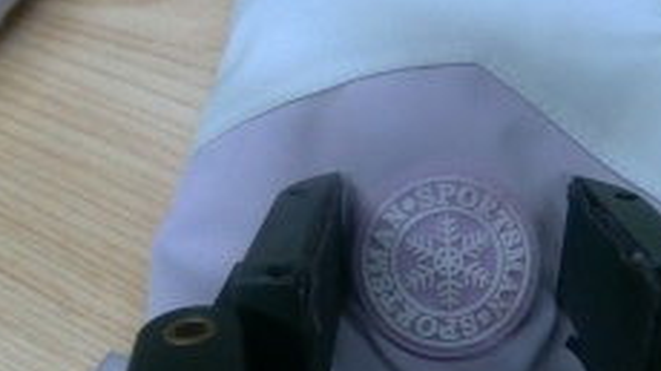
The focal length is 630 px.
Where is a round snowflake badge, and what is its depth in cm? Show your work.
Position in the image: (446, 268)
Opposite edges: (448, 176), (448, 358)
Apparent size = 358 - 176 = 182 px
True size ≈ 2.8 cm
Distance from the camera = focal length × true size / apparent size = 630 × 2.8 / 182 = 9.7 cm
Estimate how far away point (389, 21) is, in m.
0.114
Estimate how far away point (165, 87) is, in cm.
14.7
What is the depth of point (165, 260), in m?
0.103
